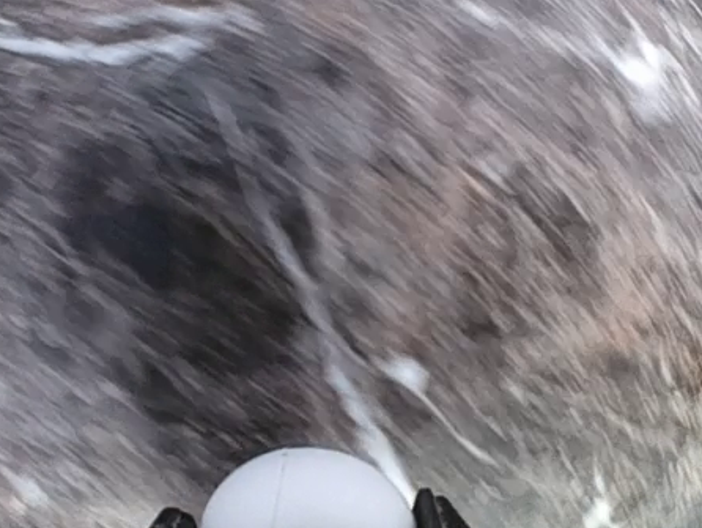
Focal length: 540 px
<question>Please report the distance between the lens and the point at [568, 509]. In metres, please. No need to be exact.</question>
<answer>Approximately 0.14 m</answer>
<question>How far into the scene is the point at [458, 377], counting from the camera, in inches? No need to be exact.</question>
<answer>Approximately 5 in</answer>
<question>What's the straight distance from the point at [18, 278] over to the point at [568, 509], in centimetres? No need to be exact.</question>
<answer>Approximately 16 cm</answer>
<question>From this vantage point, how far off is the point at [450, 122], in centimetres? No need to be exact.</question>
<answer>Approximately 13 cm</answer>
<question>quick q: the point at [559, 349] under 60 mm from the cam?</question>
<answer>No</answer>
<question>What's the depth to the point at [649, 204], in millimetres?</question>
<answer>Approximately 139 mm</answer>
